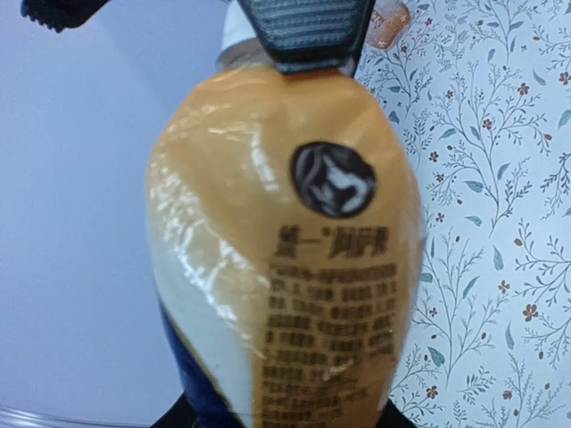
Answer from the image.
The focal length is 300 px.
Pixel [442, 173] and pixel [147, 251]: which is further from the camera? pixel [147, 251]
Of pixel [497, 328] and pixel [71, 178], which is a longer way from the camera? pixel [71, 178]
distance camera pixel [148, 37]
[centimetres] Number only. 64.1
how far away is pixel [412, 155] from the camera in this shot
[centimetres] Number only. 44.3
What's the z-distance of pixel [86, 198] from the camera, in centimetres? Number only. 54.2
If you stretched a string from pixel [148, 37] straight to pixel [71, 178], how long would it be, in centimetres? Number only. 40.6
